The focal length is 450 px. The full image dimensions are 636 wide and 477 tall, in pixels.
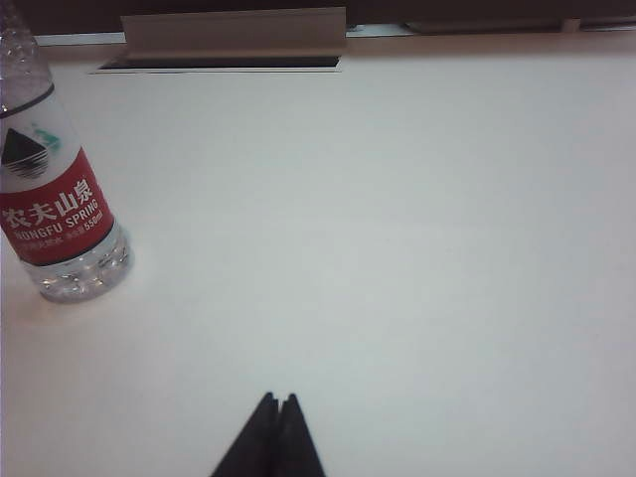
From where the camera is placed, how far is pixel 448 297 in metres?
0.27

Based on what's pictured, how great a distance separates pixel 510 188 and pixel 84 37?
816 millimetres

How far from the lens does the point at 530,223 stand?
0.32 m

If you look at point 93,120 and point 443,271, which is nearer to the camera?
point 443,271

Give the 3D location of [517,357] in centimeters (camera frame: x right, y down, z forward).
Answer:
(10.0, 6.2, 23.5)

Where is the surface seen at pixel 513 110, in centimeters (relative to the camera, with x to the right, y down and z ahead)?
(19.2, -12.8, 46.0)

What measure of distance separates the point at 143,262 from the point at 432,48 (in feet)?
1.66

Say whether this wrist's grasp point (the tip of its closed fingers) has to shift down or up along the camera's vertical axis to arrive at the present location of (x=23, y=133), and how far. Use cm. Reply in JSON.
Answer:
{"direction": "up", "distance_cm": 8.9}

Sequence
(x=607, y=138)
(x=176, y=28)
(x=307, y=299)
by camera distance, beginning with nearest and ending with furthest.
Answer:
(x=307, y=299) < (x=607, y=138) < (x=176, y=28)

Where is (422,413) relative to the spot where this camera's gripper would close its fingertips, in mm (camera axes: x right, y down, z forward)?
(56, 47, 119)

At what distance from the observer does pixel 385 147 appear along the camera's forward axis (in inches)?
16.63

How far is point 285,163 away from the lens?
1.366 feet

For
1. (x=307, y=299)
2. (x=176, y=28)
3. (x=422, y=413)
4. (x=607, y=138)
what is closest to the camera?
(x=422, y=413)

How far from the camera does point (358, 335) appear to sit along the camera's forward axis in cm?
25.4

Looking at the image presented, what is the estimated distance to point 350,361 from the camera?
241 millimetres

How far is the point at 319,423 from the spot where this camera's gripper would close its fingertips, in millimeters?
131

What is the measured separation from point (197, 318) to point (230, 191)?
14.2 cm

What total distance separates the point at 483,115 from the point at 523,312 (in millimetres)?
262

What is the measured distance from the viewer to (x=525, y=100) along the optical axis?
1.557ft

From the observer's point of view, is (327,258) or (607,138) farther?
(607,138)

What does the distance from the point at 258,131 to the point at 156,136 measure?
0.363 ft

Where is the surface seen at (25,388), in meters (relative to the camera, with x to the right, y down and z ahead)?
(-0.162, 0.082, 0.245)

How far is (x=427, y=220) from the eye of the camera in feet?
1.09

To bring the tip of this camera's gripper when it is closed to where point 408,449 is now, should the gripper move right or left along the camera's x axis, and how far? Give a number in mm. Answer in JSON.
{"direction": "right", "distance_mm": 47}

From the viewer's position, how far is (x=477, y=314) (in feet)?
0.85

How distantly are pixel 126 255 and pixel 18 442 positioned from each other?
12.8 cm

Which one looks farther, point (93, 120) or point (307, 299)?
point (93, 120)
